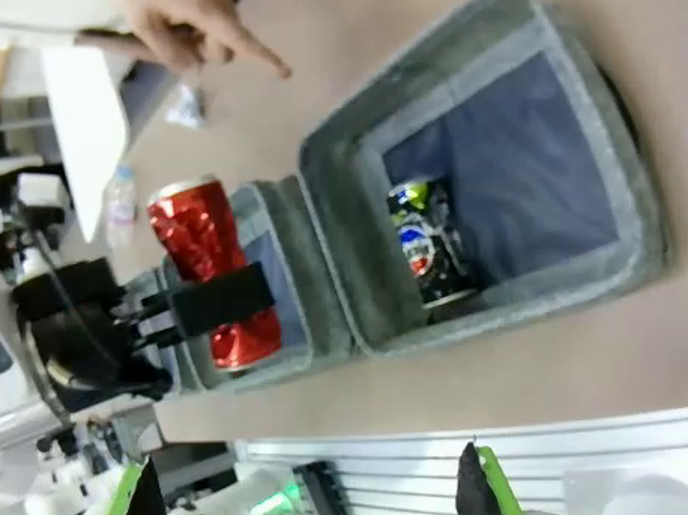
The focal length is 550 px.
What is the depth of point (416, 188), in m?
0.465
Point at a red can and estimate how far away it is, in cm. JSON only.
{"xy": [193, 218], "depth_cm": 33.7}
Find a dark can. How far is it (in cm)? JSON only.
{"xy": [419, 203], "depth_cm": 46.5}
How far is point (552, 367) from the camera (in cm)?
43.3
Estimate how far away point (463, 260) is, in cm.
46.5
